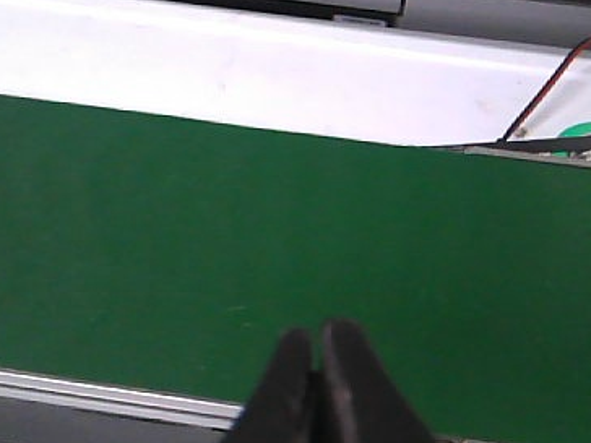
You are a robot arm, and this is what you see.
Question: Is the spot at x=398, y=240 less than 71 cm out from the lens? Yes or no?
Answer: Yes.

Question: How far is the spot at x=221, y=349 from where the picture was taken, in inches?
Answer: 12.7 in from the camera.

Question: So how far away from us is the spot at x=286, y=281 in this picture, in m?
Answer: Roughly 0.345 m.

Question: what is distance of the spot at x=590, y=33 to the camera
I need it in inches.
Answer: Its depth is about 21.8 in.

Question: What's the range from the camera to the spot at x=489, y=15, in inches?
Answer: The camera is 21.9 in from the spot at x=489, y=15.

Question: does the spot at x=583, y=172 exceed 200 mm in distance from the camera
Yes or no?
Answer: Yes.

